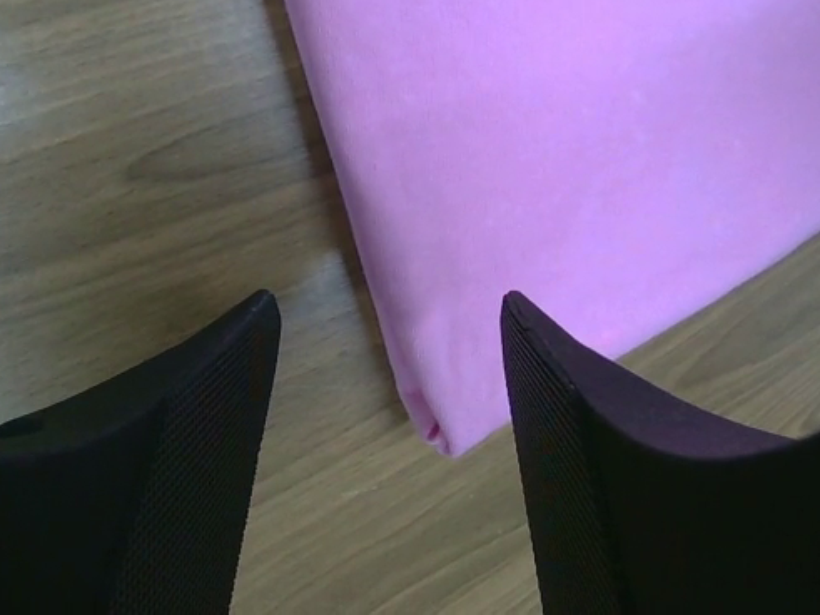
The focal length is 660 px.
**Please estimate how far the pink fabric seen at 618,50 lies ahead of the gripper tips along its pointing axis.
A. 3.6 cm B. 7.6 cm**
B

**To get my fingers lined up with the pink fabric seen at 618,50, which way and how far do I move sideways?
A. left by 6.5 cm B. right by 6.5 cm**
B

